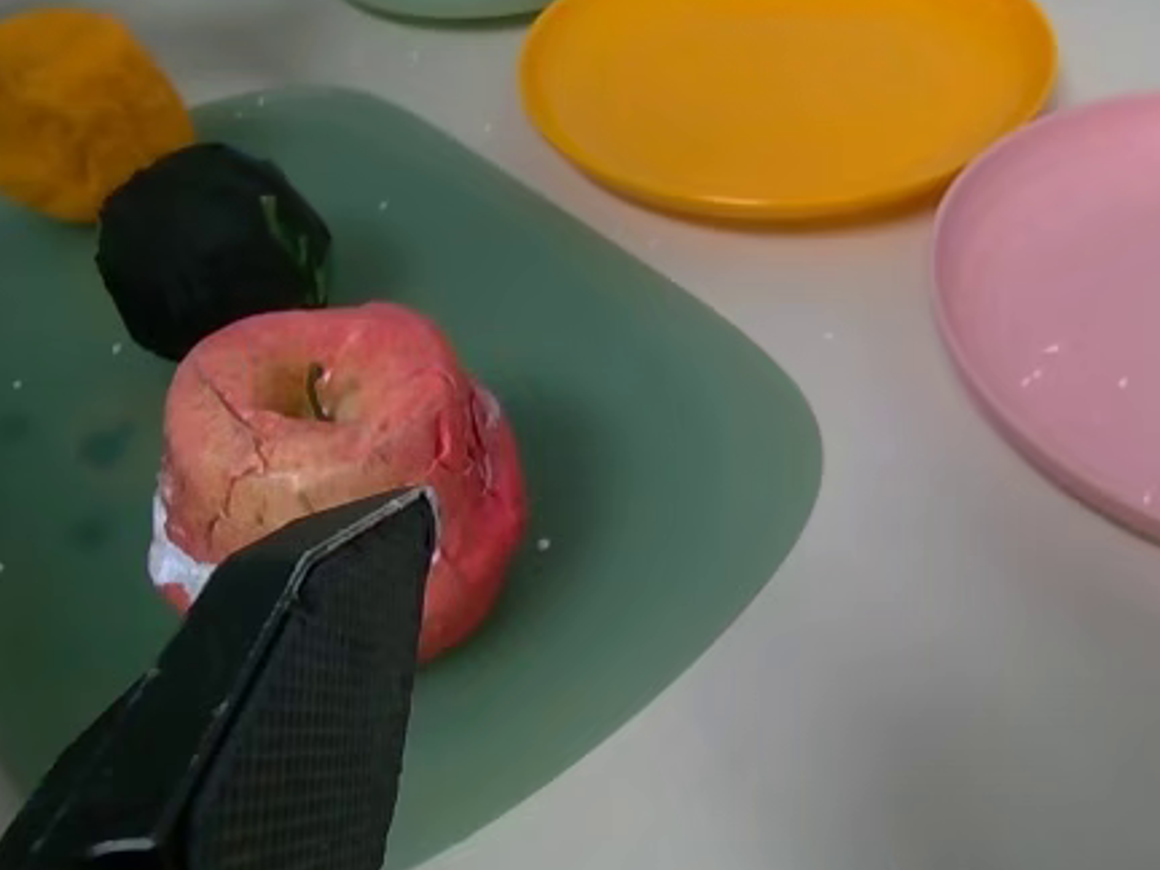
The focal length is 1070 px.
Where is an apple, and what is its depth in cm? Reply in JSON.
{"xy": [299, 412], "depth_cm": 21.2}
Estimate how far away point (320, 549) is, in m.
0.077
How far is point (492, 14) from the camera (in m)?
0.448
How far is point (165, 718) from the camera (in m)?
0.062
